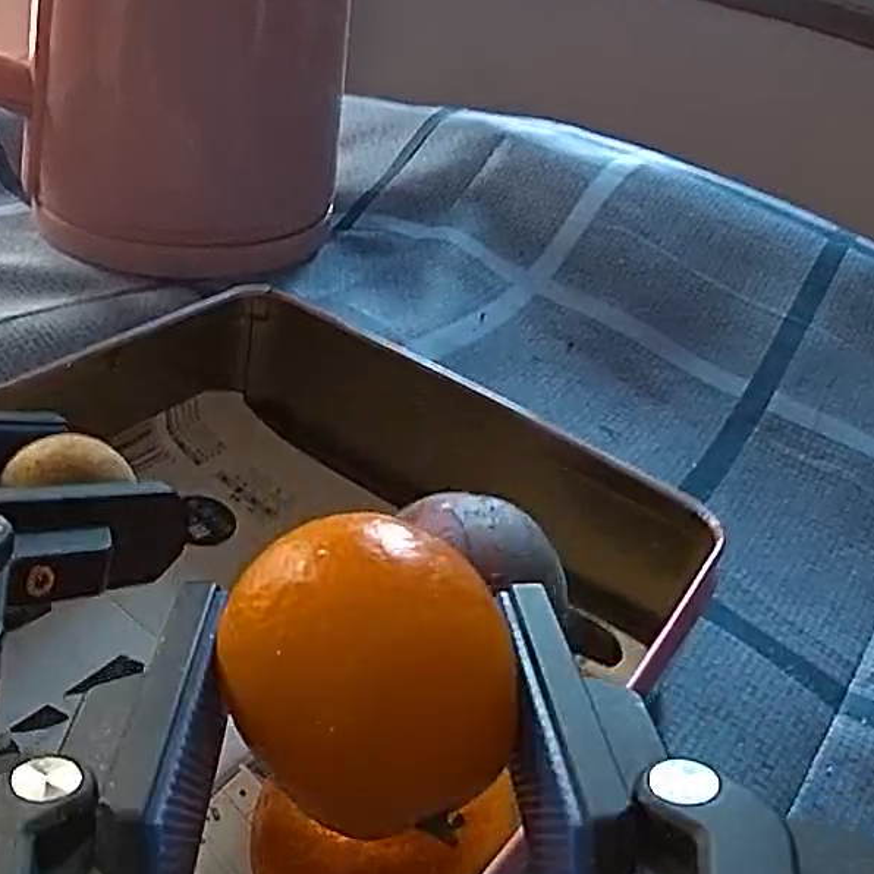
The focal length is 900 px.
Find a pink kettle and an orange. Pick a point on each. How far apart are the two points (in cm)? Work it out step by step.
Pink kettle: pixel (178, 90), depth ~ 33.2 cm
Orange: pixel (364, 665), depth ~ 9.4 cm
Difference across the image ~ 15.8 cm
Depth difference = 33.2 - 9.4 = 23.8 cm
Straight-line distance = sqrt(difference across the image**2 + depth difference**2) = sqrt(15.8**2 + 23.8**2) = 28.6 cm
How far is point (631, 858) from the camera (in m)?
0.072
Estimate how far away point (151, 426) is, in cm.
25.1
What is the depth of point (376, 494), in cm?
25.4
